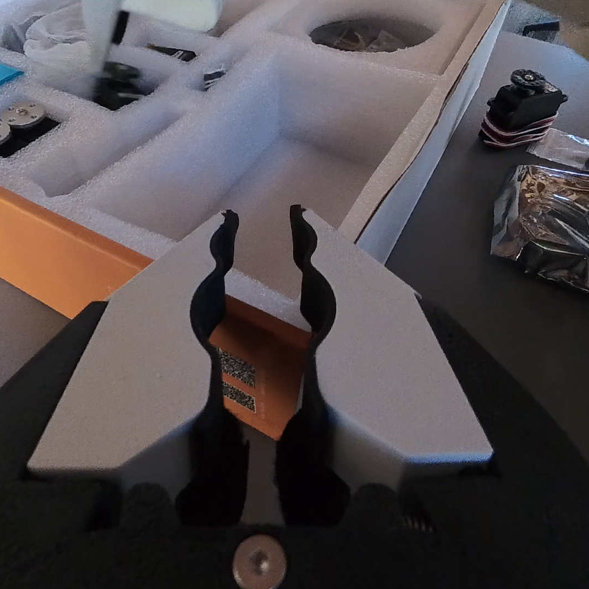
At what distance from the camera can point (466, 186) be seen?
0.947 ft

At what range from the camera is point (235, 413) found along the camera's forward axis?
0.19 m

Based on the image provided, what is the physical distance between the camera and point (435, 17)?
28.8 centimetres

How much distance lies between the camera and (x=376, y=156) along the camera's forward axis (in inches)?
10.49

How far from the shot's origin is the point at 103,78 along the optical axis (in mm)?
227

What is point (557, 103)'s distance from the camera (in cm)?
29.3

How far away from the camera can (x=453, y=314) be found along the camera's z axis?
23.1 cm

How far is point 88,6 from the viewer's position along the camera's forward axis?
0.603 feet

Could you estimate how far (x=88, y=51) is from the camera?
0.736ft
